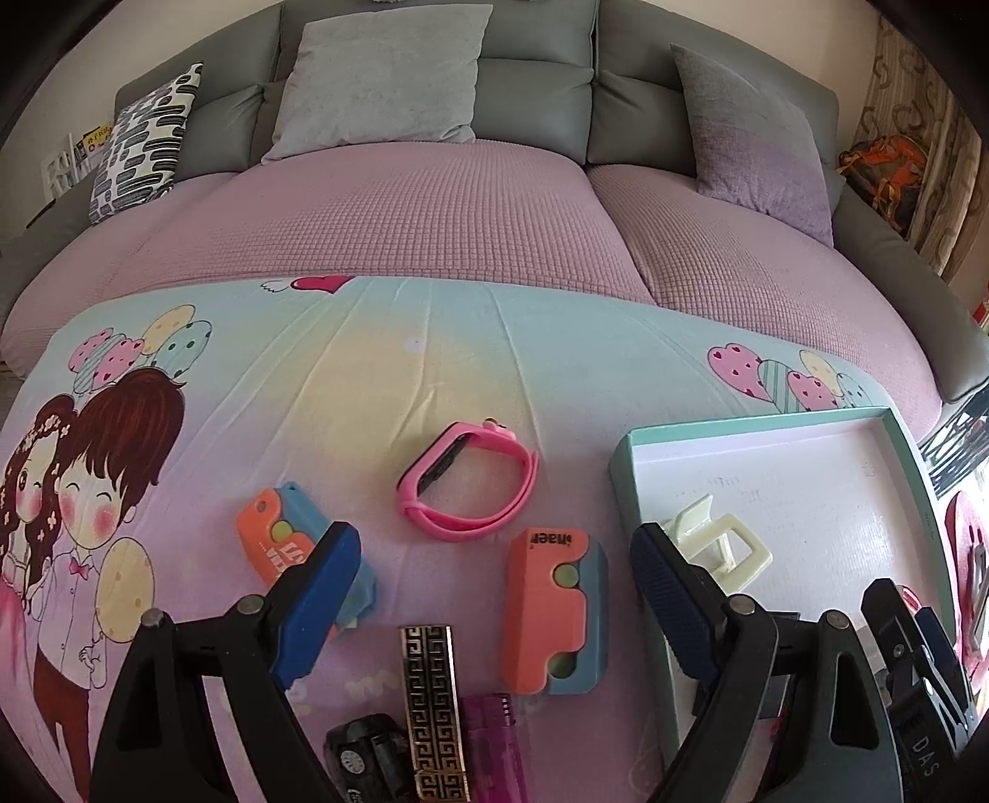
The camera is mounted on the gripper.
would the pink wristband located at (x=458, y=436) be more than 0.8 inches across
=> yes
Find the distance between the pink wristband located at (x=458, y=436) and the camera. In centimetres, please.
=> 17.5 centimetres
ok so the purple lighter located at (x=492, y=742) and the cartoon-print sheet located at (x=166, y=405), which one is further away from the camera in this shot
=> the cartoon-print sheet
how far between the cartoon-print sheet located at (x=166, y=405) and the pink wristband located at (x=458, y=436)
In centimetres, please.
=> 20.4 centimetres
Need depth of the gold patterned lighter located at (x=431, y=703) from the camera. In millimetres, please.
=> 114 millimetres
